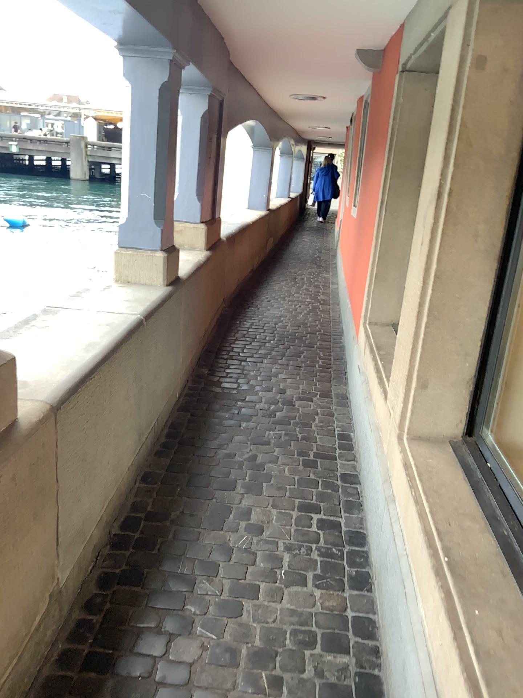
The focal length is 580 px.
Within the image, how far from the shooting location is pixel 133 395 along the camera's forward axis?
2.39m

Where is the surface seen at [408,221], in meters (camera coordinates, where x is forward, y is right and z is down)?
(3.24, 0.83, -0.67)

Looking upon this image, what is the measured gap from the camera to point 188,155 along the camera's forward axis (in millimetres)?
4078

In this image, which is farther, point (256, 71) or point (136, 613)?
point (256, 71)

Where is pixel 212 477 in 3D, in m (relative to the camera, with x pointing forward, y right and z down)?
(2.61, -0.21, 0.61)

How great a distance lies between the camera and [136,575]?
1963 mm

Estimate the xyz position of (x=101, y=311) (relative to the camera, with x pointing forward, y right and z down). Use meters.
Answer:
(2.44, -0.67, -0.13)

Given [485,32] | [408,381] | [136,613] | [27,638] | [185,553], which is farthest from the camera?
[185,553]

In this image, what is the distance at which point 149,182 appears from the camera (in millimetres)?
2904

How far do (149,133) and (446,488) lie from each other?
2147 mm

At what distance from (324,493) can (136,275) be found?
141cm

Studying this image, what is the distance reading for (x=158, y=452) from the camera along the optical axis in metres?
2.81

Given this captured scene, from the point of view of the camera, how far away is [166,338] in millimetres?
2924

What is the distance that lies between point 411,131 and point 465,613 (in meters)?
2.51

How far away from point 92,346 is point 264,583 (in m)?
0.99

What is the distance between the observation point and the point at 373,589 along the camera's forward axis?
1.93 meters

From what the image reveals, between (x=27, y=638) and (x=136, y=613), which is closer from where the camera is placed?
(x=27, y=638)

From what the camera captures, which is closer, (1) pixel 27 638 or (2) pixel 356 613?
(1) pixel 27 638

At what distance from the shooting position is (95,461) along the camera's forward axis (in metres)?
1.94

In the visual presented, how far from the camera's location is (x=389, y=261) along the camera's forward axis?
3.34 metres

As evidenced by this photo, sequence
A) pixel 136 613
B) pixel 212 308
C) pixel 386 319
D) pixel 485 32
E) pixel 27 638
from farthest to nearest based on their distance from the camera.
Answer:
pixel 212 308 > pixel 386 319 > pixel 136 613 > pixel 485 32 > pixel 27 638

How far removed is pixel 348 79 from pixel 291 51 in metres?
0.71

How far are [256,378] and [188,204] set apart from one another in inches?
54.1
